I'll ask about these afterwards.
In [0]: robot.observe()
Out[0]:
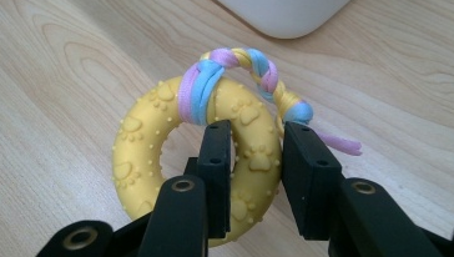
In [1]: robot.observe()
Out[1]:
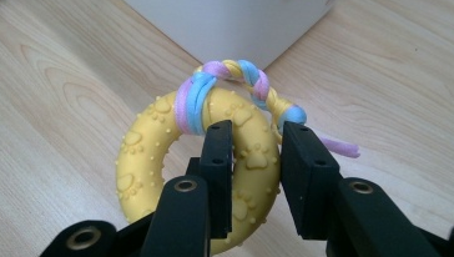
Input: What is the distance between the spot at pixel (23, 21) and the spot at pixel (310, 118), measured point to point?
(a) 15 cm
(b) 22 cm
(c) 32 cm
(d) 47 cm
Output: (c) 32 cm
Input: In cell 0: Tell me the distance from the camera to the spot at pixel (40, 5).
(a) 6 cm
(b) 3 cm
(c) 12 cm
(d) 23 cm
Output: (d) 23 cm
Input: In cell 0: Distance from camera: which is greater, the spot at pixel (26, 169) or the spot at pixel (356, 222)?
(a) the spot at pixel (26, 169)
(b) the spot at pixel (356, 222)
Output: (a) the spot at pixel (26, 169)
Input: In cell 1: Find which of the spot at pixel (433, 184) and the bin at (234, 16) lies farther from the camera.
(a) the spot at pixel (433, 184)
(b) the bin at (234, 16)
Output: (a) the spot at pixel (433, 184)
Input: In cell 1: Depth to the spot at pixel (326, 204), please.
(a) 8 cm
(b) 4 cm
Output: (a) 8 cm
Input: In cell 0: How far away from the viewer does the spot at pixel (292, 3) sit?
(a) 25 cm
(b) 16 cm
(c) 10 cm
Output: (b) 16 cm
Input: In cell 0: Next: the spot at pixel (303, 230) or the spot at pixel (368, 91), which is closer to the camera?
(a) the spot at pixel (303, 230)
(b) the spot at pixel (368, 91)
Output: (a) the spot at pixel (303, 230)
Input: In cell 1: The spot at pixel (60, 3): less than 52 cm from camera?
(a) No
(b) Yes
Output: (b) Yes
